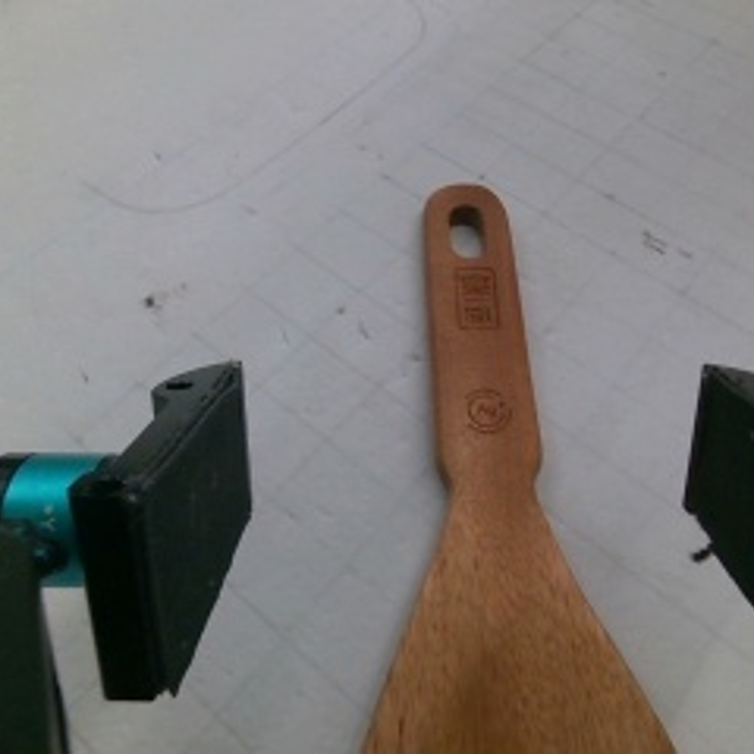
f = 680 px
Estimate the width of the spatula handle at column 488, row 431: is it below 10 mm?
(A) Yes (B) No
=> B
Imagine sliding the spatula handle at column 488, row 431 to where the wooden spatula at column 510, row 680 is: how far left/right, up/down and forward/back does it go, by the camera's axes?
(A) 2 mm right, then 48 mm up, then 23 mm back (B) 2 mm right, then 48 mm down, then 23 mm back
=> B
